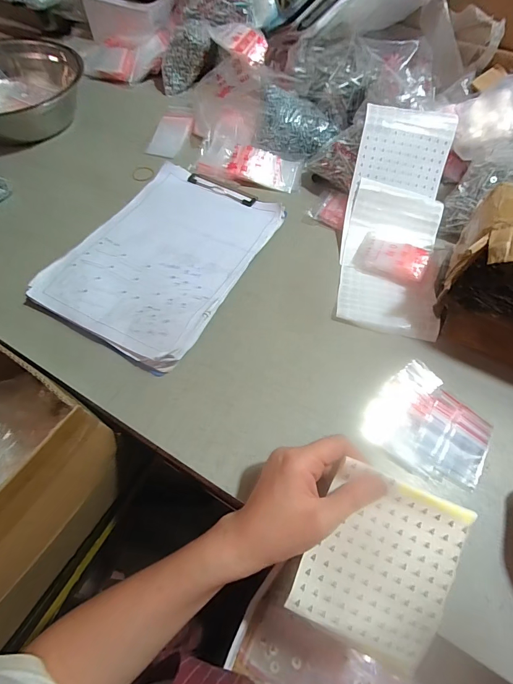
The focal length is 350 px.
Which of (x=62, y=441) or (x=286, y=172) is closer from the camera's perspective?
(x=62, y=441)

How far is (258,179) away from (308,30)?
0.225 m

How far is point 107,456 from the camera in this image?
0.396 m

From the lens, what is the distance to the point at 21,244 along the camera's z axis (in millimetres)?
531

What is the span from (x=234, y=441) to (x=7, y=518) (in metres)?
0.211

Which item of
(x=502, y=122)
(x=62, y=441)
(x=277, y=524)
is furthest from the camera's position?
(x=502, y=122)

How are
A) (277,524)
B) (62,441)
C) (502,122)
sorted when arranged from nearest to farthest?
1. (277,524)
2. (62,441)
3. (502,122)

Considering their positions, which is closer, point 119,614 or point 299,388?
point 119,614

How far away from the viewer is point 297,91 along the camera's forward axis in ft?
1.873

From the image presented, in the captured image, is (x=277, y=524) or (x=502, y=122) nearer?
(x=277, y=524)

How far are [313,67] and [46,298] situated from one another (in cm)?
52.1

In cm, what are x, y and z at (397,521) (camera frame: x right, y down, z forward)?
(12.0, 15.3, 30.0)

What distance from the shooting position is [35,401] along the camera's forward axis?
20.38 inches

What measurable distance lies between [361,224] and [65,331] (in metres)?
0.408

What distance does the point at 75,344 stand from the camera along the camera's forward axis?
1.301ft

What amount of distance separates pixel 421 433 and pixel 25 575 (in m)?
0.439

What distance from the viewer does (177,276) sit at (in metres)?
0.446

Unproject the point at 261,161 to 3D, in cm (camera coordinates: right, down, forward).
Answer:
(0.8, -28.1, 54.6)

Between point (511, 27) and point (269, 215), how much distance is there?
0.451 m

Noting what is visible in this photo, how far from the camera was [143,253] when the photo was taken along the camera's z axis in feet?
1.535

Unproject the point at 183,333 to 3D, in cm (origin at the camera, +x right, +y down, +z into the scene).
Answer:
(-8.2, -1.0, 39.6)

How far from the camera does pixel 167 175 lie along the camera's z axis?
0.541m

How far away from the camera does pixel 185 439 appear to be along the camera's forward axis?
36.3cm
